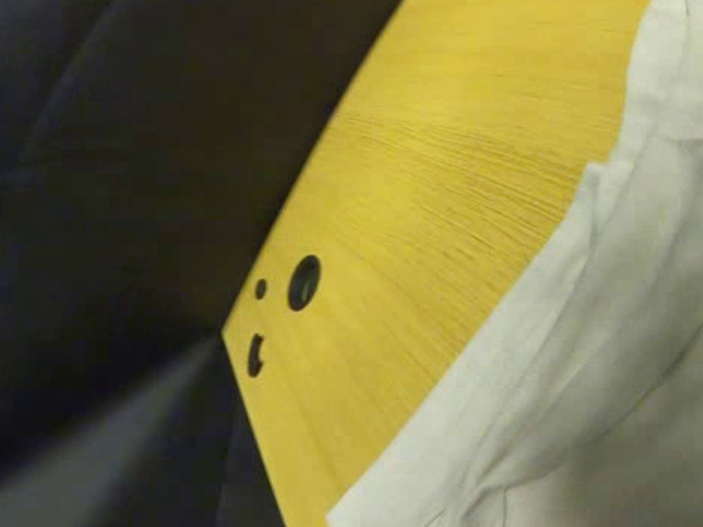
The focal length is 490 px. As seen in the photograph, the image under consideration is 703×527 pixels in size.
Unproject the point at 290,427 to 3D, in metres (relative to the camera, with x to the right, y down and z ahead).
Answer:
(-0.049, 0.155, 0.374)

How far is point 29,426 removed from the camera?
0.413 m

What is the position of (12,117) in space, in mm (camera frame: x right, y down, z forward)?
(-257, -152, 298)

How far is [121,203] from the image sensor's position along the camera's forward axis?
0.406 m

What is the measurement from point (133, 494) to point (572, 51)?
0.653 metres

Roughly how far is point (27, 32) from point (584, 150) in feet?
1.311

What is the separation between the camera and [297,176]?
1.772 ft

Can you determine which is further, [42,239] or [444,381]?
[42,239]

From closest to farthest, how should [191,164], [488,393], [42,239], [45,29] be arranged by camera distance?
[488,393]
[45,29]
[42,239]
[191,164]

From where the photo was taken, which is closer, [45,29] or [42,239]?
[45,29]

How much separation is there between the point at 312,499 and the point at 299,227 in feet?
1.042

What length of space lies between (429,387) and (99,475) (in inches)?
16.76

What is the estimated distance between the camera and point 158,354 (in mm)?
528

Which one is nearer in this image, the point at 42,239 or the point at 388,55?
the point at 42,239

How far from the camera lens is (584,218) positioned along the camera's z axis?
9.22 inches

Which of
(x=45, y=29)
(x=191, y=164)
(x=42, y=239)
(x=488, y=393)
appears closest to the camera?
(x=488, y=393)

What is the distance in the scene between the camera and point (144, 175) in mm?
407

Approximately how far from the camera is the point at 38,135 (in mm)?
321

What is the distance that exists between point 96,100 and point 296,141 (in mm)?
222

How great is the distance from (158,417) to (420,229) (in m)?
0.403

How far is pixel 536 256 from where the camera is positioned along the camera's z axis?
254 mm

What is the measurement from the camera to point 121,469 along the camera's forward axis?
46.2cm

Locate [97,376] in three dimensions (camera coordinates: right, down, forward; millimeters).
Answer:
(-284, 136, 467)
